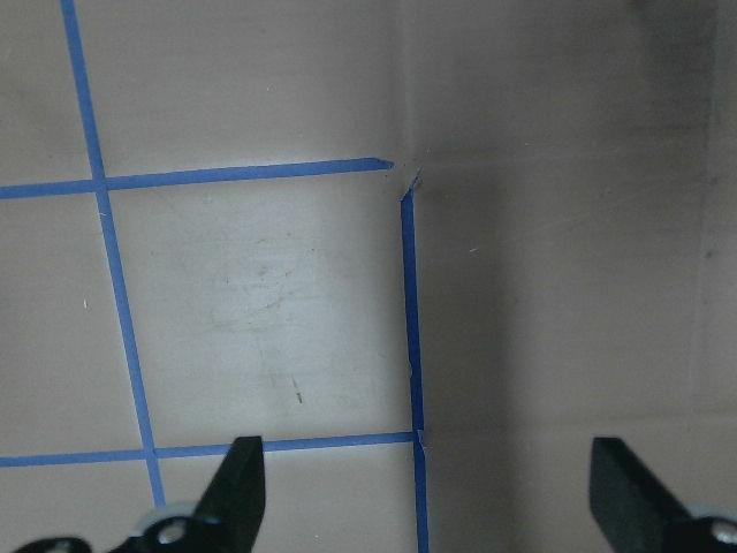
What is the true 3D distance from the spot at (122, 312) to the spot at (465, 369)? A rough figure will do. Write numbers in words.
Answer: Two hundred ninety-four millimetres.
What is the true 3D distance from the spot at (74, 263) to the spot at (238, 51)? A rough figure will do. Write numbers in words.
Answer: Two hundred seventeen millimetres.
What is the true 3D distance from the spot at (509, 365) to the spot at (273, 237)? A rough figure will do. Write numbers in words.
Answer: Two hundred twenty-eight millimetres.
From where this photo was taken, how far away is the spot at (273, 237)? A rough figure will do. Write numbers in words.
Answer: Four hundred thirty-two millimetres.
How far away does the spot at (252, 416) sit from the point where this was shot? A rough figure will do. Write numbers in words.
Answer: Four hundred sixty-eight millimetres.
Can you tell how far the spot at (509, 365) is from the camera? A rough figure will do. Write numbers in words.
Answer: Four hundred fifty-nine millimetres.
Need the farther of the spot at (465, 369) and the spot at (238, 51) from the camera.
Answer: The spot at (465, 369).
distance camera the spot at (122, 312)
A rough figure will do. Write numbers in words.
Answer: Four hundred forty-five millimetres.
